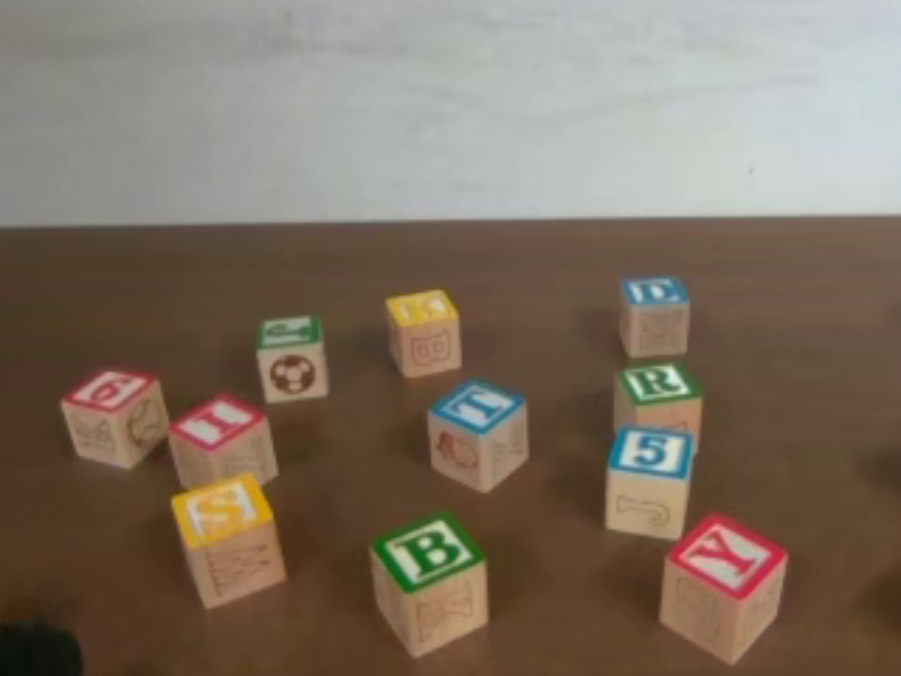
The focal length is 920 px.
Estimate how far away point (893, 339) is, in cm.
47.8
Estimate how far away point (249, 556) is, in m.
0.321
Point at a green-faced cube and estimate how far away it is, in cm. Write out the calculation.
Position in the image: (426, 553)
Edge pixels: (404, 526), (458, 635)
Apparent span = sqrt((458 - 404)^2 + (635 - 526)^2) = 122 px
Real span ≈ 4.0 cm
Distance from the camera = focal length * real span / apparent span = 920 * 4.0 / 122 = 30.2 cm
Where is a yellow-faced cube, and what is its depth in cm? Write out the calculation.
Position in the image: (420, 314)
Edge pixels: (418, 295), (429, 373)
Apparent span = sqrt((429 - 418)^2 + (373 - 295)^2) = 79 px
Real span ≈ 3.9 cm
Distance from the camera = focal length * real span / apparent span = 920 * 3.9 / 79 = 45.4 cm
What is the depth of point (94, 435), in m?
0.388
